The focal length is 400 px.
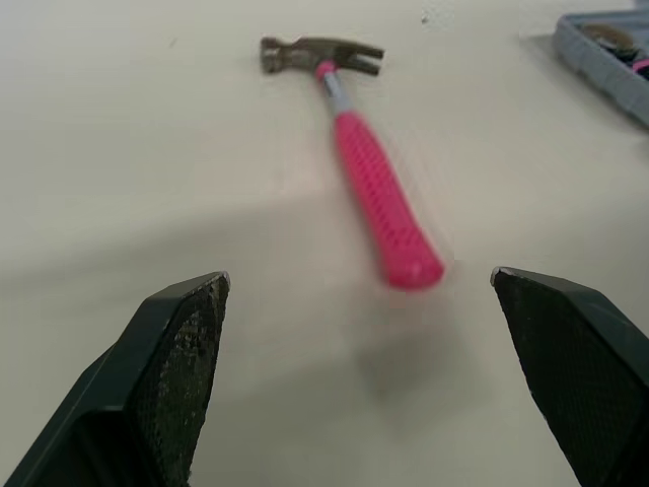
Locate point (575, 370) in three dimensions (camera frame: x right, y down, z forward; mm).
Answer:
(44, 22, 70)

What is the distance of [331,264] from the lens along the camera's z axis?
145 mm

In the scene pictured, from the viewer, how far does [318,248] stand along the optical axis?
0.485 feet

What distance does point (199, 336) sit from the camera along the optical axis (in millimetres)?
80

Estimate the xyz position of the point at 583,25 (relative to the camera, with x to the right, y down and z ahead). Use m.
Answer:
(0.170, -0.146, 0.260)

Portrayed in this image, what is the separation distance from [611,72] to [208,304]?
27.1cm

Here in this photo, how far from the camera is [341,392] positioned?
117 millimetres

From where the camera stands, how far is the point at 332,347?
126 millimetres

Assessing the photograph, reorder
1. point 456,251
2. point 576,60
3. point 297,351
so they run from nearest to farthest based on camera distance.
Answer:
point 297,351, point 456,251, point 576,60

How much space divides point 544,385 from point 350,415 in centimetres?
5.3

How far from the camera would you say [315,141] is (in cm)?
18.5

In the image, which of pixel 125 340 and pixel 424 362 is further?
pixel 424 362

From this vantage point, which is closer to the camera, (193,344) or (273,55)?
(193,344)

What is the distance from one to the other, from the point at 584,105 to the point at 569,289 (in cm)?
20.6

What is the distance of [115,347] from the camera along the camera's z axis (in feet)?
0.206

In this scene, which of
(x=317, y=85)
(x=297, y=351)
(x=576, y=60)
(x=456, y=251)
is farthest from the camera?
(x=576, y=60)

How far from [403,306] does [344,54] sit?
0.160 metres

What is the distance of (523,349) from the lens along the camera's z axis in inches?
3.48

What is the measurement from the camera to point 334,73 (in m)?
0.215

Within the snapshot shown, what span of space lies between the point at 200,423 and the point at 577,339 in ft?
0.237

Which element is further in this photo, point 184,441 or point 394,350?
point 394,350

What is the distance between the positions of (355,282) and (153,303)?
3.16 inches

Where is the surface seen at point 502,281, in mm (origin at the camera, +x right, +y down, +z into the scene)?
(43, 9, 98)
